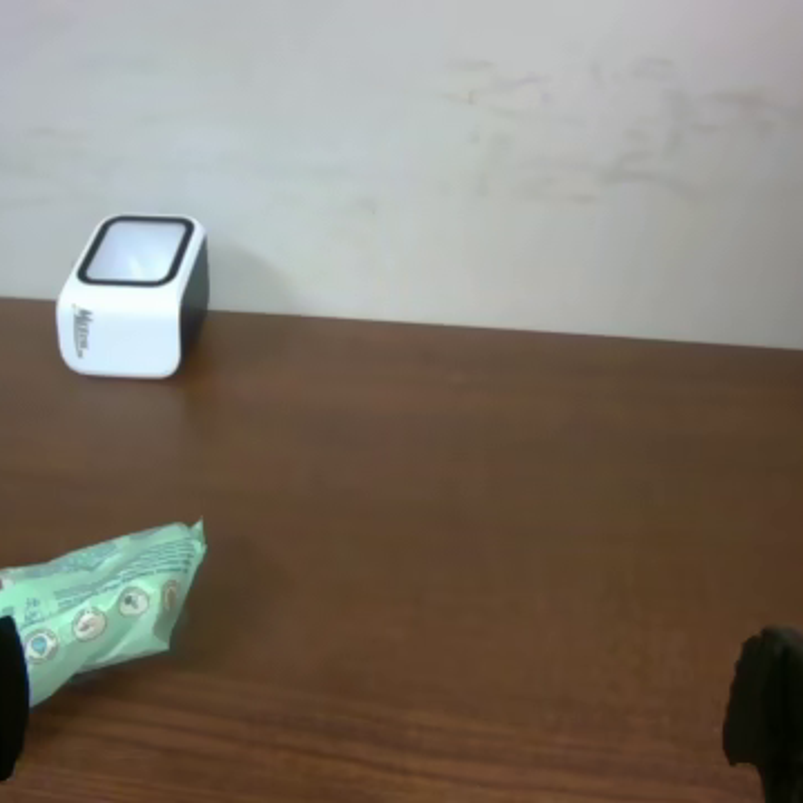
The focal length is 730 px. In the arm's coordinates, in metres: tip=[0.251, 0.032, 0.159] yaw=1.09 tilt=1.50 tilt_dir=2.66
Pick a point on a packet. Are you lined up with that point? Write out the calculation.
Packet: pixel (61, 607)
Going straight down, the gripper lands: below the picture
Offset right in the picture ≈ -0.120 m
Offset up in the picture ≈ 0.141 m
Picture right, in the arm's axes = (cos(yaw), sin(yaw)) = (cos(1.09), sin(1.09)) = (0.462, 0.887)
Picture up, in the arm's axes = (-sin(yaw), cos(yaw)) = (-0.887, 0.462)
Move = offset right * picture right + offset up * picture up = -0.120 * (0.462, 0.887) + 0.141 * (-0.887, 0.462) = (-0.181, -0.041) m
Target = tip + move = (0.251, 0.032) + (-0.181, -0.041) = (0.070, -0.009) m
Length of the move = sqrt((-0.181)^2 + (-0.041)^2) = 0.186 m
Lined up (within 0.02 m)? 0.186 >= 0.02, so no
